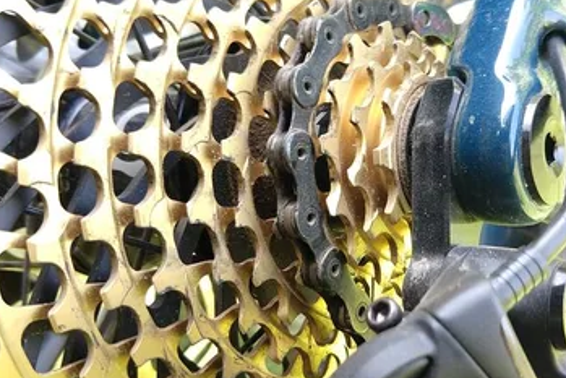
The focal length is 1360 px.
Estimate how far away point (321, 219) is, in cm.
27.5
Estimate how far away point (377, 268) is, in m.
0.29
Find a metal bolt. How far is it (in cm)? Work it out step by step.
Pixel: (544, 150)
Endpoints: (544, 93), (545, 205)
Apparent size = √((545 − 544)² + (205 − 93)²) = 112 px
True size ≈ 2.3 cm
Distance from the camera = focal length × true size / apparent size = 1360 × 2.3 / 112 = 27.9 cm
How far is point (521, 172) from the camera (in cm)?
26.9
